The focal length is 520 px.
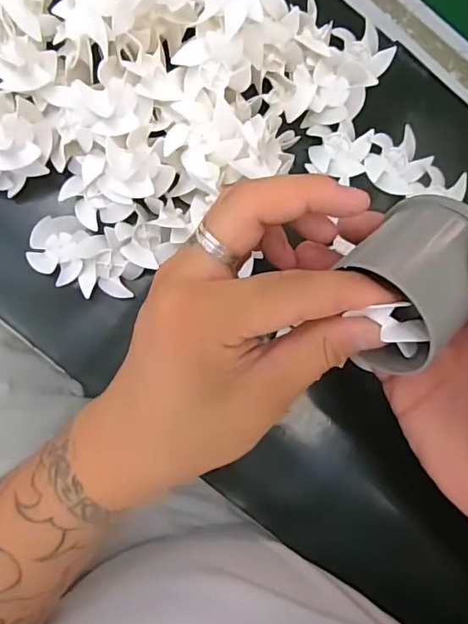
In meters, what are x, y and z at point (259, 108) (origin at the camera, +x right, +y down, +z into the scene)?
(0.016, -0.128, 0.316)

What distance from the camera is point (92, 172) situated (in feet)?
0.941

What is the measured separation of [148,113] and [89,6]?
60 millimetres

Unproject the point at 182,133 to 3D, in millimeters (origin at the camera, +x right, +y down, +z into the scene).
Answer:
(-29, -100, 281)

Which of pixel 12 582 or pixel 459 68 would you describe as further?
pixel 459 68

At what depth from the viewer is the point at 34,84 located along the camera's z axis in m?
0.271

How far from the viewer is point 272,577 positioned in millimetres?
311

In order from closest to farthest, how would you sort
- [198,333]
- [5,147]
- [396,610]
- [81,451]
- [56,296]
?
[198,333] < [81,451] < [5,147] < [56,296] < [396,610]

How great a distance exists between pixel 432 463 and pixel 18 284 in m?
0.248

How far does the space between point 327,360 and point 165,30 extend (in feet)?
0.691

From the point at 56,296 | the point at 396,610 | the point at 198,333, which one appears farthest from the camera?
the point at 396,610

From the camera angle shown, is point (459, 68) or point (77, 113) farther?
point (459, 68)

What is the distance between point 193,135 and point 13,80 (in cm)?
10.0

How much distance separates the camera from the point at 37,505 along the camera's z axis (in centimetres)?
23.0

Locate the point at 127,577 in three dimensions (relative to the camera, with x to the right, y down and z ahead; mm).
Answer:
(-67, 164, 335)

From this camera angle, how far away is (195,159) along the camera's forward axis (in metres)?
0.284

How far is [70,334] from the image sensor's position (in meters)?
0.320

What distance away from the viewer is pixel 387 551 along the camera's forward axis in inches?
14.72

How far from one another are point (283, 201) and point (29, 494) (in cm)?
16.9

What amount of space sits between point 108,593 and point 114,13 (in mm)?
329

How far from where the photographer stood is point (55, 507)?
22.8 cm

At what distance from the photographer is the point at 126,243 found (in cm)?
30.6

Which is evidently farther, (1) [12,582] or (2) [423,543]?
(2) [423,543]
